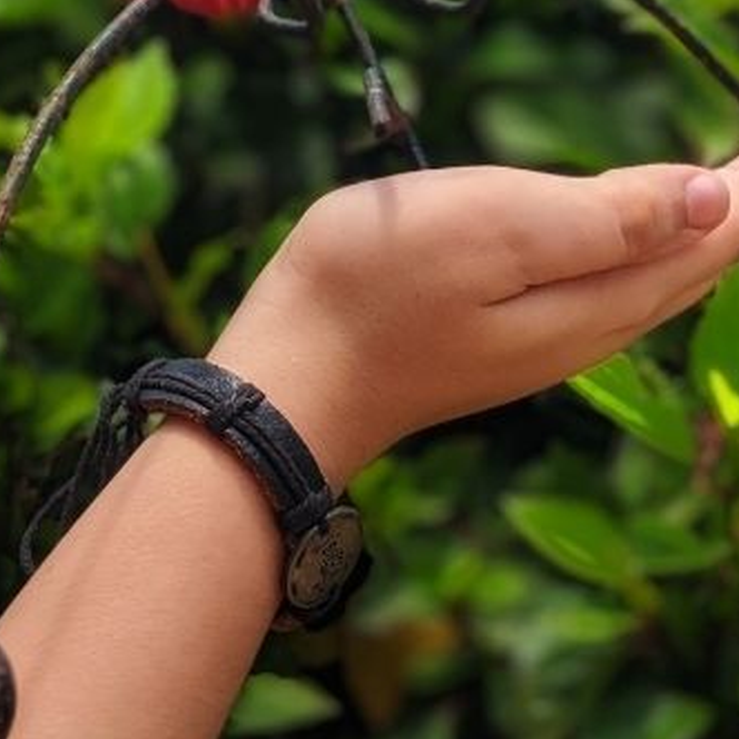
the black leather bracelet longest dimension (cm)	6.3
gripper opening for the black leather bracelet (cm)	1.3
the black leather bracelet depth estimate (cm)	66.7
